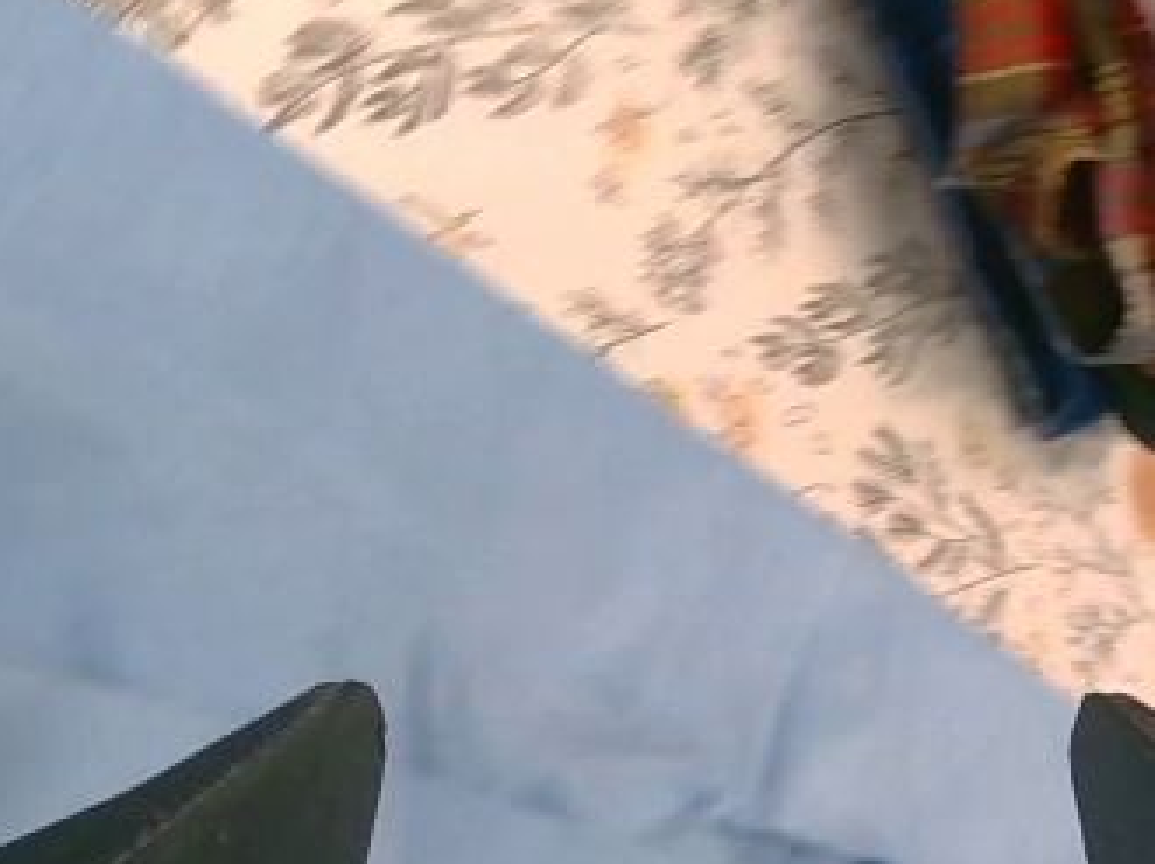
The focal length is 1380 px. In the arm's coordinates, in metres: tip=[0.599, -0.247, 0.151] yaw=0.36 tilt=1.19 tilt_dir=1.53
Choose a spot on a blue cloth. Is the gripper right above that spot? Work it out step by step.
Blue cloth: pixel (75, 435)
Spot straight below the gripper: (191, 726)
Error right in the picture ≈ -0.023 m
Error up in the picture ≈ 0.048 m
Picture right, in the arm's axes = (cos(yaw), sin(yaw)) = (cos(0.36), sin(0.36)) = (0.936, 0.352)
Picture up, in the arm's axes = (-sin(yaw), cos(yaw)) = (-0.352, 0.936)
Move = error right × picture right + error up × picture up = -0.023 × (0.936, 0.352) + 0.048 × (-0.352, 0.936) = (-0.038, 0.037) m
Goal = tip + move = (0.599, -0.247) + (-0.038, 0.037) = (0.561, -0.210) m
Length of the move = √((-0.038)² + 0.037²) = 0.053 m
Lined up (within 0.02 m)? 0.053 ≥ 0.02, so no
